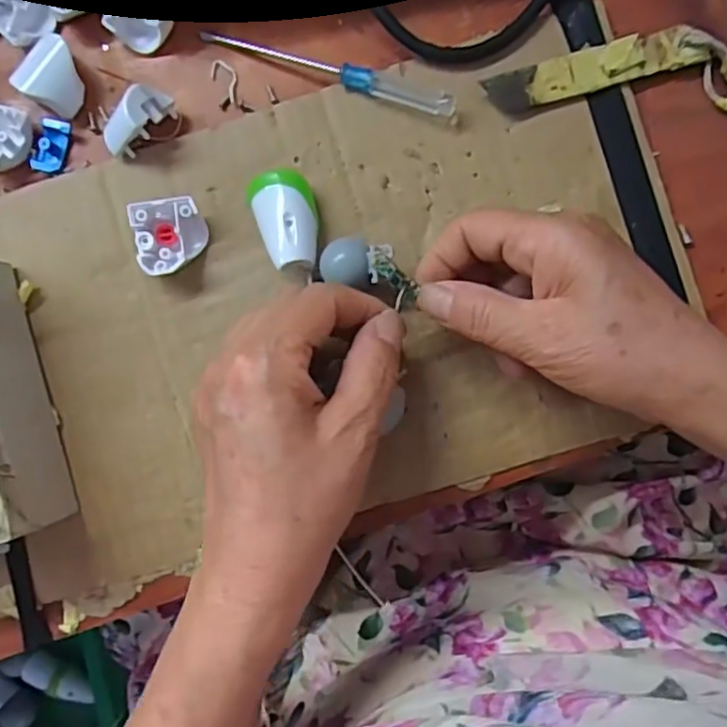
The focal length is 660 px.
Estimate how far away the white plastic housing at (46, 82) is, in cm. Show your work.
Opposite edges: (22, 59), (83, 105)
Physical size across the view ≈ 3.6 cm
Size in pixels = √((83 - 22)² + (105 - 59)²) = 76 px
Depth = focal length · physical size / size in pixels = 660 · 3.6 / 76 = 31.3 cm
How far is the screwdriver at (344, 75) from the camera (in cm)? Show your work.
Opposite edges: (201, 32), (457, 114)
Physical size across the view ≈ 12.4 cm
Size in pixels = √((457 - 201)² + (114 - 32)²) = 269 px
Depth = focal length · physical size / size in pixels = 660 · 12.4 / 269 = 30.4 cm
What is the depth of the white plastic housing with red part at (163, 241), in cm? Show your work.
Opposite edges: (158, 199), (173, 273)
Physical size across the view ≈ 3.5 cm
Size in pixels = √((173 - 158)² + (273 - 199)²) = 76 px
Depth = focal length · physical size / size in pixels = 660 · 3.5 / 76 = 30.4 cm
